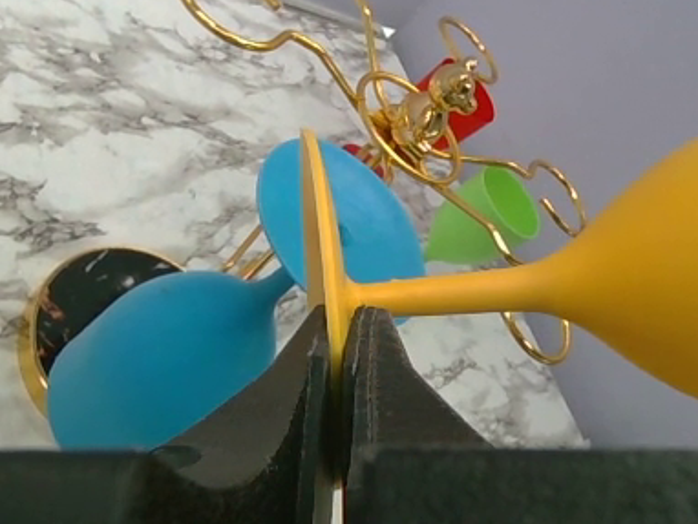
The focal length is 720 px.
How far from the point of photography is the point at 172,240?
23.73 inches

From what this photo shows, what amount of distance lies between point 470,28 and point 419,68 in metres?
0.103

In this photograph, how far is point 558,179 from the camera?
36.68 inches

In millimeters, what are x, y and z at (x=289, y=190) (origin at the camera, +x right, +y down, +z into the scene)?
(-20, -24, 240)

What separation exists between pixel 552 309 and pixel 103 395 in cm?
20.4

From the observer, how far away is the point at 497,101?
998mm

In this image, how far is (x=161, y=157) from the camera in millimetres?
639

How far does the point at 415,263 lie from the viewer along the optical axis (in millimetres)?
268

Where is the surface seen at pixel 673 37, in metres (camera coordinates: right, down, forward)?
(0.389, -0.269, 0.826)

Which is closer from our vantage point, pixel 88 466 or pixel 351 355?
pixel 88 466

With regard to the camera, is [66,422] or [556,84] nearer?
[66,422]

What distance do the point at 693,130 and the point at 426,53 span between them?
41.8cm

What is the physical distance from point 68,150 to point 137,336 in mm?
337

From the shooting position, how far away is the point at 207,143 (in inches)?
27.03

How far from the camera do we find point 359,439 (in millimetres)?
83

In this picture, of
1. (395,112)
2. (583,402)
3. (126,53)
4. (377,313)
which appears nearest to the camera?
(377,313)

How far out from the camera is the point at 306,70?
2.838 ft

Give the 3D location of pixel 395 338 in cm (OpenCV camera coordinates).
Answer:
(0.8, 1.3, 12.3)

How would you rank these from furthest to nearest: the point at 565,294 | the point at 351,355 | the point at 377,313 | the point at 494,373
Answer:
the point at 494,373 > the point at 565,294 > the point at 377,313 > the point at 351,355

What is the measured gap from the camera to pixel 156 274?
1.800 ft

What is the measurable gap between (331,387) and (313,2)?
94.5 cm

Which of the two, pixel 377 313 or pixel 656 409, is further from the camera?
pixel 656 409

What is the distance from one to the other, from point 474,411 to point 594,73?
0.468 metres
